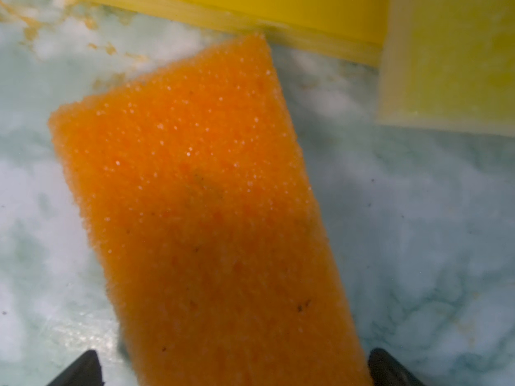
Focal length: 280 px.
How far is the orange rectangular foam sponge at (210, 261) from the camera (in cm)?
8.5
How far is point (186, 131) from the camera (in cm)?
8.2
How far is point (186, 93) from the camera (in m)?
0.081
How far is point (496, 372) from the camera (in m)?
0.107
